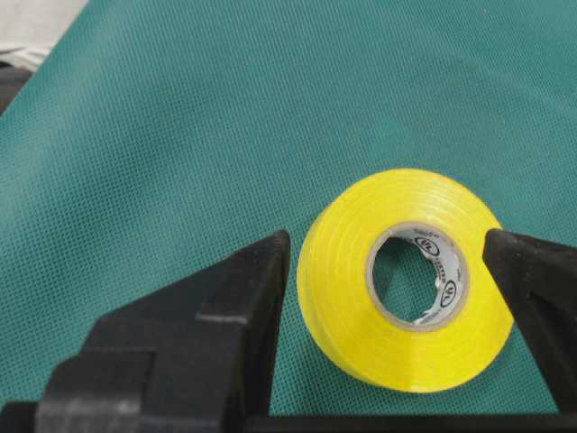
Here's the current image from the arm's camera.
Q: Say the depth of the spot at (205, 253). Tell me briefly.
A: Estimated at 20.0 cm.
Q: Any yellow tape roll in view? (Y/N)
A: Y
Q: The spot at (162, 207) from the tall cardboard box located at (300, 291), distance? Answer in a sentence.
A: The camera can't see the tall cardboard box from here.
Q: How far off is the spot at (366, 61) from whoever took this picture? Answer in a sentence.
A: I'd estimate 22.7 cm.
